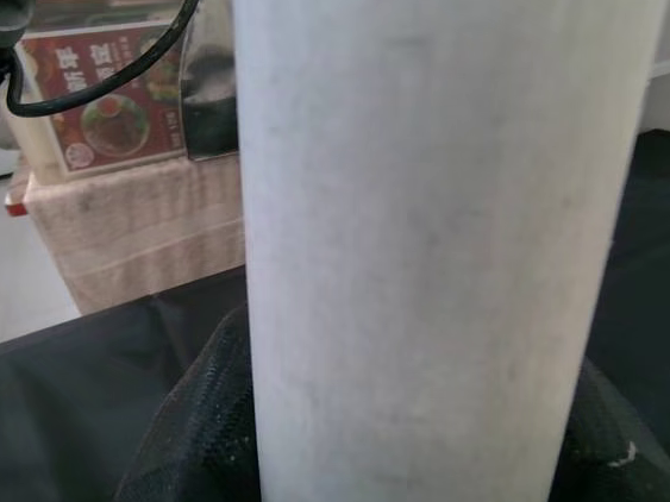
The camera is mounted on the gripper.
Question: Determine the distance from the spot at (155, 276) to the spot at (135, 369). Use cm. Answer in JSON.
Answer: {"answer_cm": 43.8}

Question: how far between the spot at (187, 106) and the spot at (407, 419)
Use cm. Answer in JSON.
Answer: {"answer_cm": 64.8}

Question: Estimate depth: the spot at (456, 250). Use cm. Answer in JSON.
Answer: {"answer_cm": 5.0}

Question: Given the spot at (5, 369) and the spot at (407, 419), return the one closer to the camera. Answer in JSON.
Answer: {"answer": "spot at (407, 419)"}

